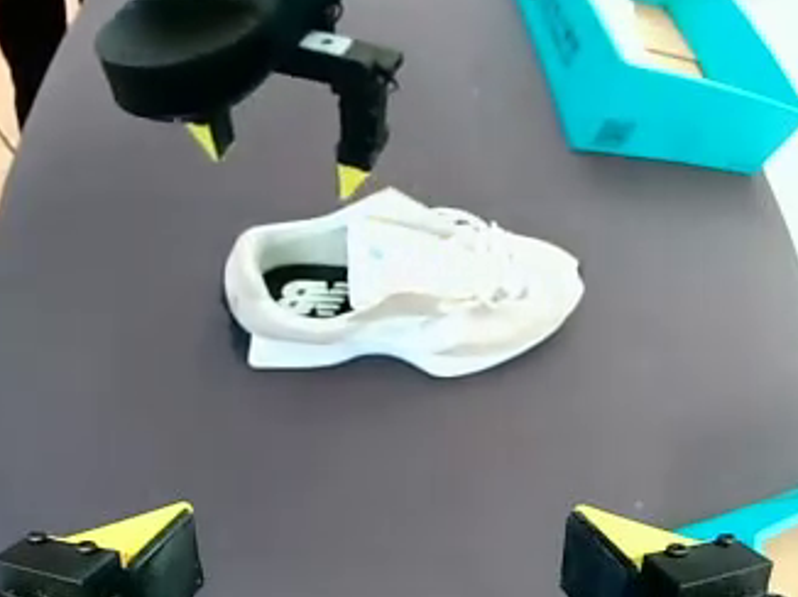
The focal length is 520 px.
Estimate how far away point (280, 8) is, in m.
0.157
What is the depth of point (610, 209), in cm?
50.3
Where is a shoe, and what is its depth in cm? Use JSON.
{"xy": [402, 282], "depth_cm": 35.1}
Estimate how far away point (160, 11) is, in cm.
15.4
